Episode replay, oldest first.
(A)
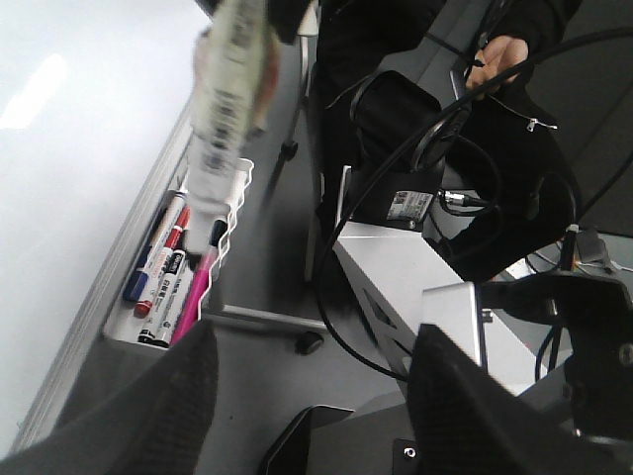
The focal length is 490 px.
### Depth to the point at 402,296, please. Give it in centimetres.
53.0

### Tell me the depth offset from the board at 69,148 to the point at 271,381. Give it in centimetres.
79.7

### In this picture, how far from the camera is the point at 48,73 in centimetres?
35.6

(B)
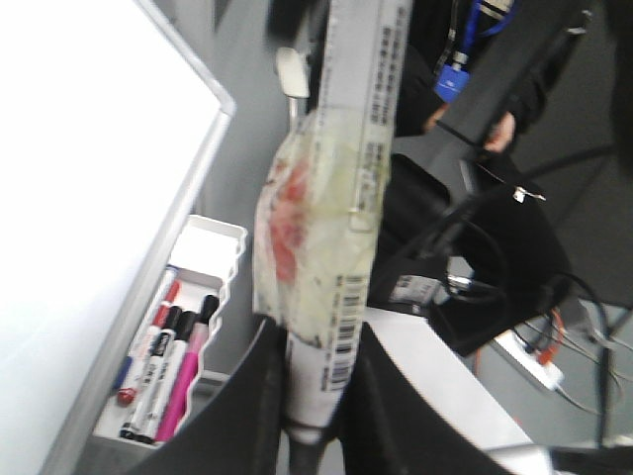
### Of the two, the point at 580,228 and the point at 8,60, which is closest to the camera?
point at 8,60

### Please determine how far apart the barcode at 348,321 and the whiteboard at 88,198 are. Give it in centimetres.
31.5

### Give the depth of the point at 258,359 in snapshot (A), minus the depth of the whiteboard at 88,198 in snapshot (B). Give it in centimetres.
82.8

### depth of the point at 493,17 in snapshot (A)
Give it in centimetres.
41.6

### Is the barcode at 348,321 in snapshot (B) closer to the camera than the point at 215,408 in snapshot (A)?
Yes

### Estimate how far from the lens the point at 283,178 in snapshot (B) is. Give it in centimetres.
10.1

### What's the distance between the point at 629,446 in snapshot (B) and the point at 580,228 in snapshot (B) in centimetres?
145.3

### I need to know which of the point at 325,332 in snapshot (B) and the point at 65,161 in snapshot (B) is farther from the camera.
point at 65,161 in snapshot (B)

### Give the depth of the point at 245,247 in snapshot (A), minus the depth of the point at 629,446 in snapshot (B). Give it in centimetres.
119.1

